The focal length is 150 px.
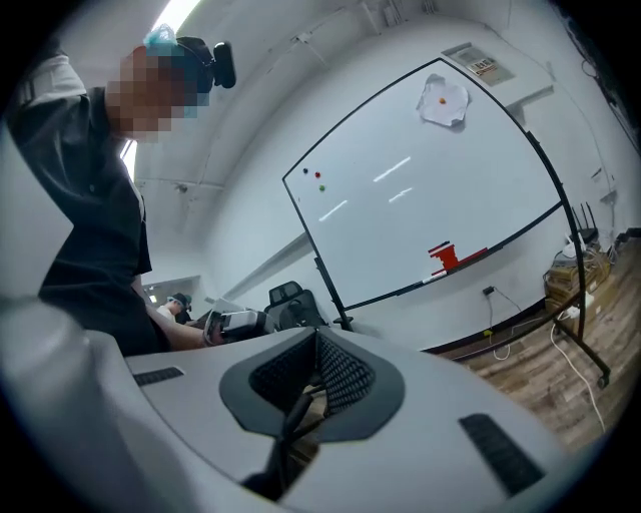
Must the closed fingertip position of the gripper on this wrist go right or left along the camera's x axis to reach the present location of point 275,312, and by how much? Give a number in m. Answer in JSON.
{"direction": "left", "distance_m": 0.415}

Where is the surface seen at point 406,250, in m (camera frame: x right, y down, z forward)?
(0.361, -0.018, 0.600)

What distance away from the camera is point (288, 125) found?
1370mm

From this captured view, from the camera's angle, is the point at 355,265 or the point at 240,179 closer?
the point at 355,265

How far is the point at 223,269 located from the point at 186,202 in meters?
1.336

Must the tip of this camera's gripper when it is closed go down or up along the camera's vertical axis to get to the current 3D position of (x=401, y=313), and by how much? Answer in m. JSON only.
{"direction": "down", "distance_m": 0.455}

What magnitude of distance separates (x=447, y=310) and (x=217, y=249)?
332.4 cm

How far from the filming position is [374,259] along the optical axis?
681 millimetres

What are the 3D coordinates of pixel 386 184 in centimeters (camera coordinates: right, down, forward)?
(28.5, -31.2, 60.8)

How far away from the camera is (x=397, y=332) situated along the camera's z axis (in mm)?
1223

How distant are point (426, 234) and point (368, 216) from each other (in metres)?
0.265

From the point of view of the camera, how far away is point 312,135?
1.240 meters

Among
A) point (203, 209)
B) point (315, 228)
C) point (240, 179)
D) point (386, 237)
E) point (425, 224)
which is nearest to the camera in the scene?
point (425, 224)

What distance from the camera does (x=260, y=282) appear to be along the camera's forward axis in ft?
6.604

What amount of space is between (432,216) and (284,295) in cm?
138.2

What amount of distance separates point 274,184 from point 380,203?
1315 millimetres

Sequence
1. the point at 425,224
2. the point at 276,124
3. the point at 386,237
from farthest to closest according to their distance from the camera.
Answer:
the point at 276,124 > the point at 386,237 > the point at 425,224

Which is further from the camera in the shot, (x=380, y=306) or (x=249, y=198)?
(x=249, y=198)

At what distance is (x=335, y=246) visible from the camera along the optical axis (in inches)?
30.77

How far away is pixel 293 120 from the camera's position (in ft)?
4.369

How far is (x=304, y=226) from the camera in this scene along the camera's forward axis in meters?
0.871

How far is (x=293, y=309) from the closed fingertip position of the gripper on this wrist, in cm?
121.7

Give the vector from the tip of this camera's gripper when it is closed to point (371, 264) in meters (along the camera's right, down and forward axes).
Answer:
(0.238, -0.011, 0.585)

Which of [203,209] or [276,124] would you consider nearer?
[276,124]

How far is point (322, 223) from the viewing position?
0.806m

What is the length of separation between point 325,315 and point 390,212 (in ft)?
4.033

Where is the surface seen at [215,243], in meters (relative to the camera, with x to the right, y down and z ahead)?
(-1.979, -0.208, 2.494)
